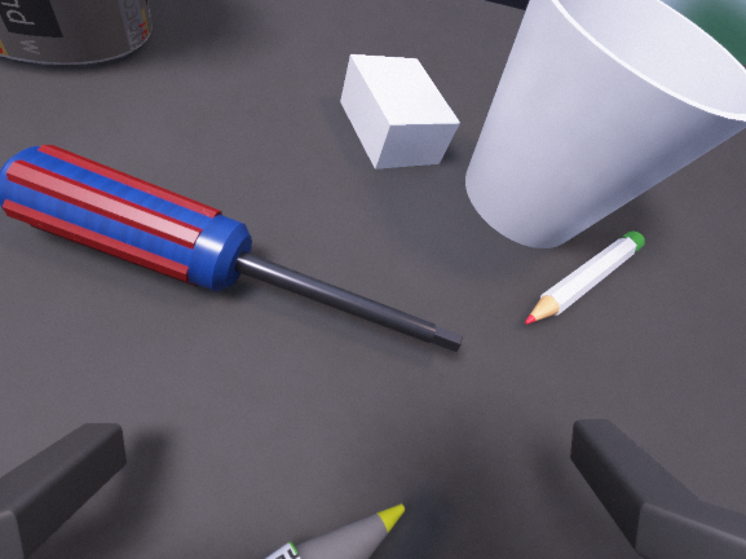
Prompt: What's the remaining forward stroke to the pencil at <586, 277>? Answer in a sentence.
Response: The pencil at <586, 277> is 91 millimetres ahead.

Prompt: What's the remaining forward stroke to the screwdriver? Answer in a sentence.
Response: The screwdriver is 31 millimetres ahead.

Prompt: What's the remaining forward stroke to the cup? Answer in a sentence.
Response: The cup is 49 millimetres ahead.

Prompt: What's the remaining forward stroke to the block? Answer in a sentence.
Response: The block is 99 millimetres ahead.

